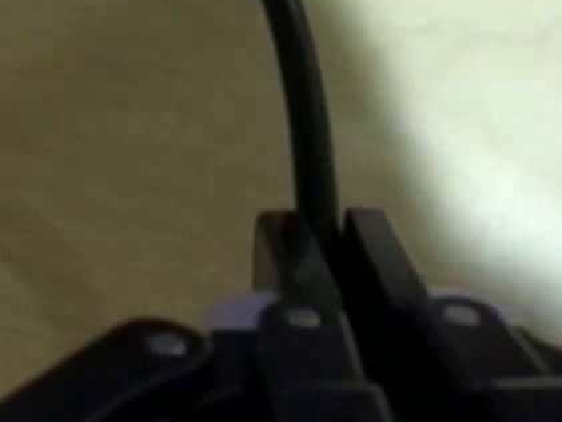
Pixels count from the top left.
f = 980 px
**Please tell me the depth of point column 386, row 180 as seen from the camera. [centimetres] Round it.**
That's 23 centimetres.

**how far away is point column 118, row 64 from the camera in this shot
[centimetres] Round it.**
Point column 118, row 64 sits about 24 centimetres away.

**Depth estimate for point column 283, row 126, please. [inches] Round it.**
Somewhere near 9 inches.

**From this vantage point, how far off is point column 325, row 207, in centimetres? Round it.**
Maybe 17 centimetres.

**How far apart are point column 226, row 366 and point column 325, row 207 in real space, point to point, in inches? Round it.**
approx 2 inches

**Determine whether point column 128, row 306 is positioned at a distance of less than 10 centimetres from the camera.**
No

